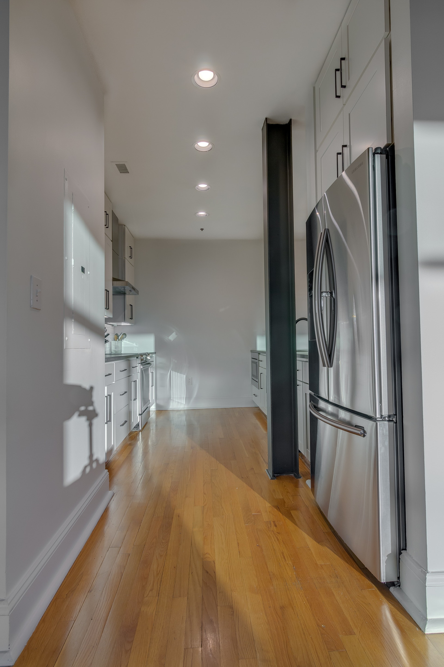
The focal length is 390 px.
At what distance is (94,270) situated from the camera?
2338mm

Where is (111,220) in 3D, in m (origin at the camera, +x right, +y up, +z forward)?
(-1.23, 1.26, 4.35)

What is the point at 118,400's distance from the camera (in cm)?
331

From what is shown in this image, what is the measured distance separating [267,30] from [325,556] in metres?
2.61

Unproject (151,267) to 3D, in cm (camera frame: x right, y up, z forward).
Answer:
(-107, 101, 596)

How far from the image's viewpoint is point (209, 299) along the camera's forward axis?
238 inches

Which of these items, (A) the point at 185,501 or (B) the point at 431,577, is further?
(A) the point at 185,501

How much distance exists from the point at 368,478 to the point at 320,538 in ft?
1.88

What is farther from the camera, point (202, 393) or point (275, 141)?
point (202, 393)

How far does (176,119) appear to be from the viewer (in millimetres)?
2840

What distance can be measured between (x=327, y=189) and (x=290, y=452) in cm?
177

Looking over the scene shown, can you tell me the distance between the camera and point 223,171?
3707 mm

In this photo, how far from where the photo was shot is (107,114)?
109 inches

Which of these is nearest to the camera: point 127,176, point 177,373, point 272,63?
point 272,63

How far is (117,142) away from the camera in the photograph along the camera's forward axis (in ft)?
10.3

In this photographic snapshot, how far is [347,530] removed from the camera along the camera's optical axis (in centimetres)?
167

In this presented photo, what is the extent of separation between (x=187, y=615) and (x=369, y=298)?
1.30 m

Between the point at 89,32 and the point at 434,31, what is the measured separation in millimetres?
1682

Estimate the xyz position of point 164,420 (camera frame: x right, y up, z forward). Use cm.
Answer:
(-73, -111, 497)

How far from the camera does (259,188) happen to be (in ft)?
13.4

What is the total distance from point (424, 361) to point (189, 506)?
1584mm

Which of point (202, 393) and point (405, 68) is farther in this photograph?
point (202, 393)

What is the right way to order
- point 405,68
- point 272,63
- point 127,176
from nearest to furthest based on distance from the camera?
point 405,68, point 272,63, point 127,176
